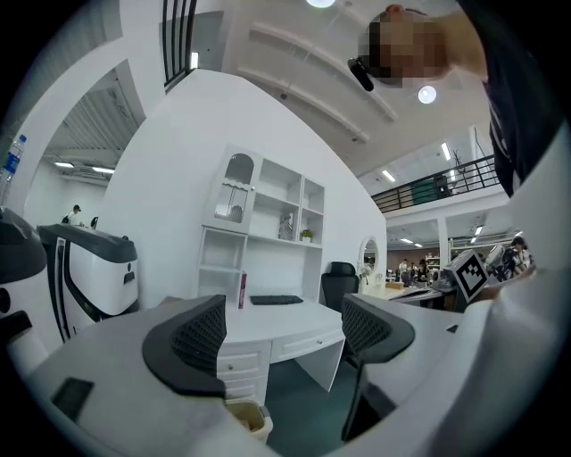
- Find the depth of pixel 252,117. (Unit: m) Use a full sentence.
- From where the picture was taken, pixel 252,117 is about 1.5m away.
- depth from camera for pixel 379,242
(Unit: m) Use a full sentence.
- The camera is separated from pixel 379,242 by 2.3m.
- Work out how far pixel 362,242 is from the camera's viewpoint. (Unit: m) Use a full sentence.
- The distance from the camera to pixel 362,242 is 2.0m.
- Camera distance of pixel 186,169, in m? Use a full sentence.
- In this image, the depth of pixel 186,169 is roughly 1.1m.
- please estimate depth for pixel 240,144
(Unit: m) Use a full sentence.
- By my estimate, pixel 240,144 is 1.4m from the camera.
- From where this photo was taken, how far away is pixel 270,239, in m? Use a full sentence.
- Pixel 270,239 lies at roughly 1.0m from the camera.
